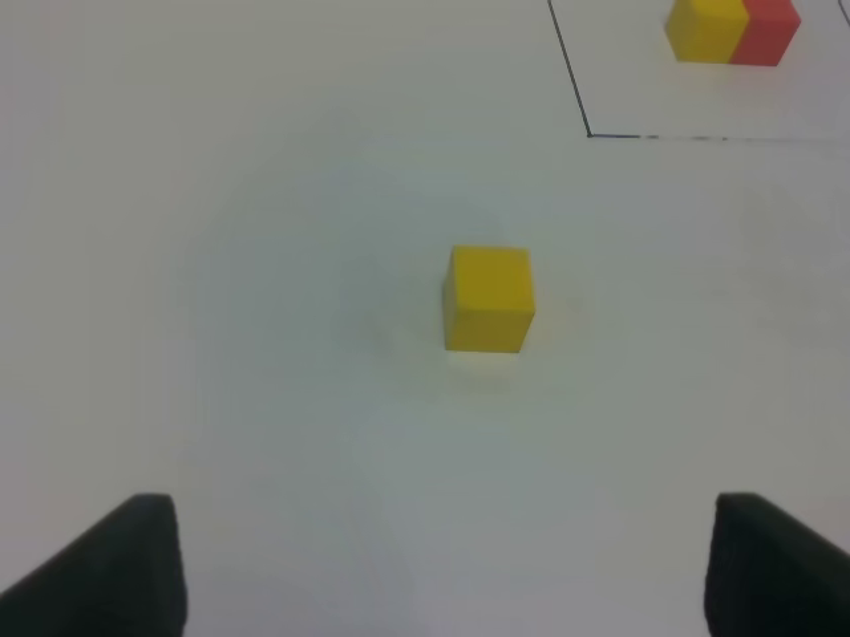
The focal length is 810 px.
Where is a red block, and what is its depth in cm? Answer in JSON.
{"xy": [763, 25], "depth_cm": 56.1}
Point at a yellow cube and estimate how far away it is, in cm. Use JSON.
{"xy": [488, 288], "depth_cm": 40.2}
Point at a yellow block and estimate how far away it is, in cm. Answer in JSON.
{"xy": [707, 29], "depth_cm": 56.6}
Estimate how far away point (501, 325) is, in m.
0.41
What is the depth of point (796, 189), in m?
0.52
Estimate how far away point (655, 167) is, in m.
0.52
